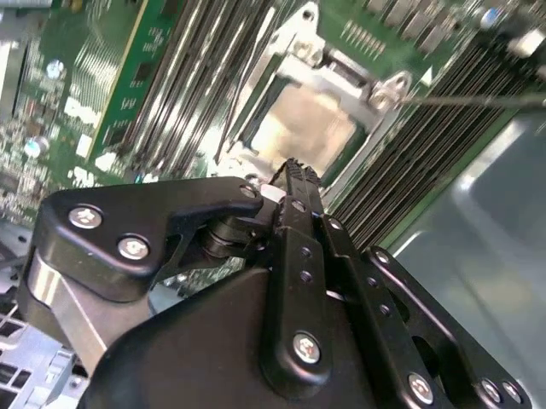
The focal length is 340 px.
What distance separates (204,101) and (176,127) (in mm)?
21

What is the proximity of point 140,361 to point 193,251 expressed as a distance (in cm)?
5.4

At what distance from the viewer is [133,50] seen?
0.431ft

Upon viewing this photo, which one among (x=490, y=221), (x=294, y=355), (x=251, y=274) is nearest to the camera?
(x=294, y=355)

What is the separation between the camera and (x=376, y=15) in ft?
0.497

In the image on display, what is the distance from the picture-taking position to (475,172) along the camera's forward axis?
0.615ft

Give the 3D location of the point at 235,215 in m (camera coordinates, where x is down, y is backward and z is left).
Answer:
(0.004, -0.108, 0.011)

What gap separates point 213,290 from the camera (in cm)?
7.4

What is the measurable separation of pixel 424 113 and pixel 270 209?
0.105 meters

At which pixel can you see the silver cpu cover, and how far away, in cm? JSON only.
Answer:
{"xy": [290, 51], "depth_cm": 15.7}

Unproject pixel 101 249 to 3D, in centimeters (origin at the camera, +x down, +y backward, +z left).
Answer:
(0.9, -6.5, 3.3)

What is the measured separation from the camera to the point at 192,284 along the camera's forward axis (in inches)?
9.26

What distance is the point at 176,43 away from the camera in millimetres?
155

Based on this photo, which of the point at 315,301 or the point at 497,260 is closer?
the point at 315,301

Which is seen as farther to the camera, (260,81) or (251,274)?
(260,81)

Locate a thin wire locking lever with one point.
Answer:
[478, 100]

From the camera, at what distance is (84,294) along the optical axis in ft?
0.216

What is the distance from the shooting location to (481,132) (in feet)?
0.584

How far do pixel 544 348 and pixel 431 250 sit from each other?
0.241 ft
